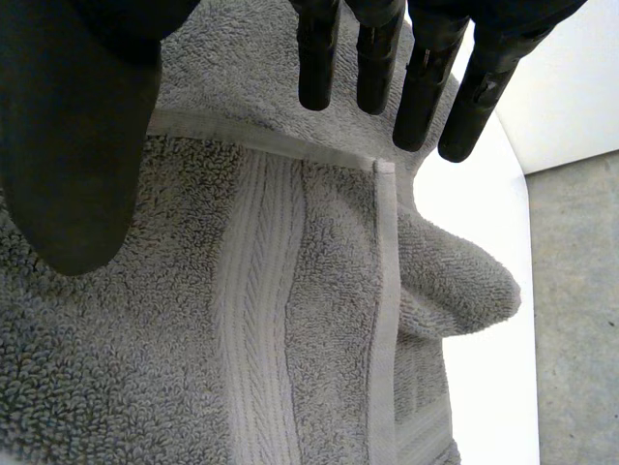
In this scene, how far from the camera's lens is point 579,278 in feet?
2.01

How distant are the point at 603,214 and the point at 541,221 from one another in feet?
0.32

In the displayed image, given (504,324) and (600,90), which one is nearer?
(504,324)

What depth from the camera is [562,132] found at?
713mm

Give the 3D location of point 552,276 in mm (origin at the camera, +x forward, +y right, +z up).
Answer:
(644, 421, -81)

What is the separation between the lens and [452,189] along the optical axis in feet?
1.54

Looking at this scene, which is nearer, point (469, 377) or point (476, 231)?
point (469, 377)

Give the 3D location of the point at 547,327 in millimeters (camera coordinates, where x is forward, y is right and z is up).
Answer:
(595, 381, -155)

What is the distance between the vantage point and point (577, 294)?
23.66 inches

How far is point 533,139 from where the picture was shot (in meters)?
0.74

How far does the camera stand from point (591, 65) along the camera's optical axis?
1.990 ft

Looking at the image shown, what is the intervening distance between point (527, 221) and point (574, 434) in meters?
0.38

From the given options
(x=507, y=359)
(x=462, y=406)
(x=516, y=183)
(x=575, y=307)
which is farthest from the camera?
(x=516, y=183)

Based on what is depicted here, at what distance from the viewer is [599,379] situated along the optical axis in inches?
20.16

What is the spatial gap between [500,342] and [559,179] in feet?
1.53

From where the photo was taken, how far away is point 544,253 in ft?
2.24

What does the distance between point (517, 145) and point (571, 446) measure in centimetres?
53.2

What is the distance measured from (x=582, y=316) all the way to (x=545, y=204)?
25.5cm

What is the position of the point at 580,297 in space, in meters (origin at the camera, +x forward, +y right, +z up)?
(0.594, 0.432, -0.108)

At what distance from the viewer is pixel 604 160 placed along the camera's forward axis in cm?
73.1

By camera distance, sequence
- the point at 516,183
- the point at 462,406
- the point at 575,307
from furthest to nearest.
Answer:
the point at 516,183 > the point at 575,307 > the point at 462,406

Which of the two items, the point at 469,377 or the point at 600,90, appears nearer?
the point at 469,377

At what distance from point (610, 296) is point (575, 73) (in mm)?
363
